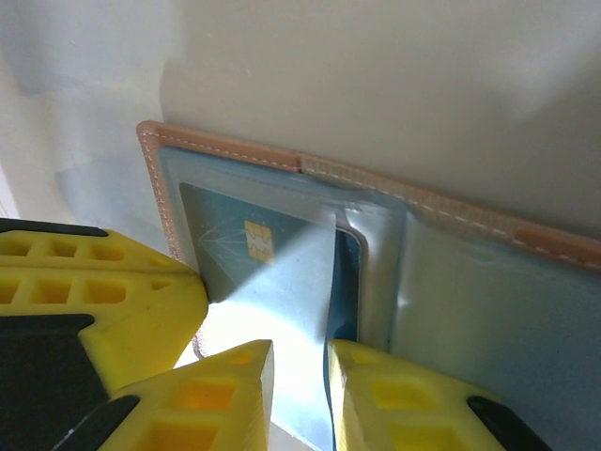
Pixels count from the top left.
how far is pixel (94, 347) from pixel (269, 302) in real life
4.3 cm
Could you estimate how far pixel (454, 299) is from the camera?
6.7 cm
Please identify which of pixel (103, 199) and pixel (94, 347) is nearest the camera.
Pixel (94, 347)
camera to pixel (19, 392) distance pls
8.0 cm
